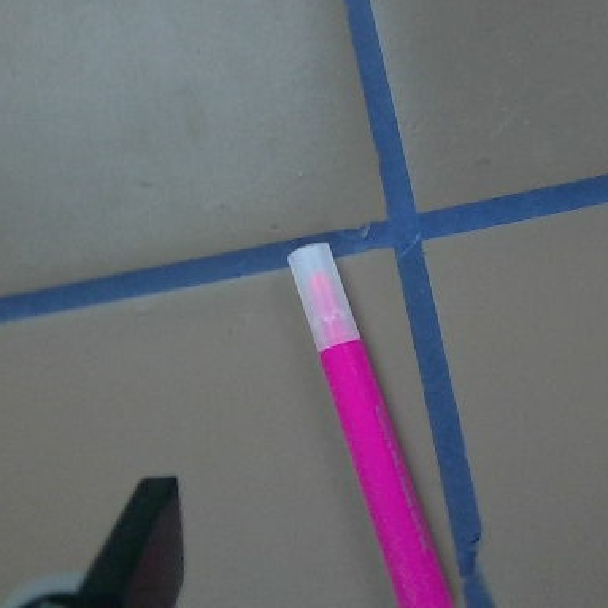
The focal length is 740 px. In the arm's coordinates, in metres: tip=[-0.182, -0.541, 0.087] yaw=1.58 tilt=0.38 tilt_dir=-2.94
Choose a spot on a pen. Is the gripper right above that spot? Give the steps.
Pen: at (388, 488)
Going straight down, the gripper lands at: (401, 469)
Offset right in the image ≈ -0.005 m
Offset up in the image ≈ -0.005 m
Image right, in the arm's axes = (cos(yaw), sin(yaw)) = (cos(1.58), sin(1.58)) = (-0.009, 1.000)
Image up, in the arm's axes = (-sin(yaw), cos(yaw)) = (-1.000, -0.009)
Move = offset right × image right + offset up × image up = -0.005 × (-0.009, 1.000) + (-0.005) × (-1.000, -0.009) = (0.005, -0.005) m
Goal = tip + move = (-0.182, -0.541) + (0.005, -0.005) = (-0.177, -0.546) m
Length of the move = √(0.005² + (-0.005)²) = 0.007 m
Lined up (within 0.02 m)? 0.007 < 0.02, so yes
